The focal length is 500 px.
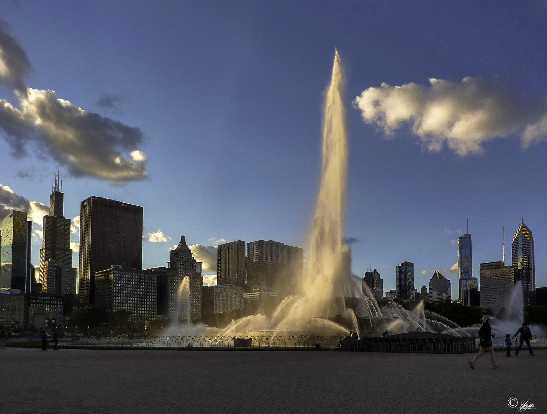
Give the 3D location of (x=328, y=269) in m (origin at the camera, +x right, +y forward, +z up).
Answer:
(6.40, 59.09, -7.35)

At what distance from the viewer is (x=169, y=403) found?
38.6 ft

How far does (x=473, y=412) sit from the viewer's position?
1045cm

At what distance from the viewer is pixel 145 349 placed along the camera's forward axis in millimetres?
42781

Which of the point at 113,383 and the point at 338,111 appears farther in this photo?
the point at 338,111

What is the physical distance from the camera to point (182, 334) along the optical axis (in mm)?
78625

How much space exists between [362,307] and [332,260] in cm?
684

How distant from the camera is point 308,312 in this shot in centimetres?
5512

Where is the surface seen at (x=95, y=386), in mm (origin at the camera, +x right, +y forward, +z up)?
(-5257, 14914, -5302)

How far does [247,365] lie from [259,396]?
10309 millimetres

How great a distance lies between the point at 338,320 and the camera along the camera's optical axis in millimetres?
48812

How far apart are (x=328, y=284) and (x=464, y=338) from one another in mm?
23917

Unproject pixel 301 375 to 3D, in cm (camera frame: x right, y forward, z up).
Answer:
(101, 1811, -604)

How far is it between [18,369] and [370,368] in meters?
14.4

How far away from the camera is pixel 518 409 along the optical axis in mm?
10703

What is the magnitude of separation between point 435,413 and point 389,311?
70765 mm

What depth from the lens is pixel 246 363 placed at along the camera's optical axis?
23.5 meters

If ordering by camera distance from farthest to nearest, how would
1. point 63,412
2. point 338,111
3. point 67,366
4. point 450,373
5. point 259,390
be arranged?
point 338,111 > point 67,366 > point 450,373 > point 259,390 > point 63,412

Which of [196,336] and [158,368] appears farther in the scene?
[196,336]

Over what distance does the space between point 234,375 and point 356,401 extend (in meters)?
7.04

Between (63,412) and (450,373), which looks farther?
(450,373)

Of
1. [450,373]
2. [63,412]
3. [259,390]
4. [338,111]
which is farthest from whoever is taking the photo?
[338,111]

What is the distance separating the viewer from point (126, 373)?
18.9 metres
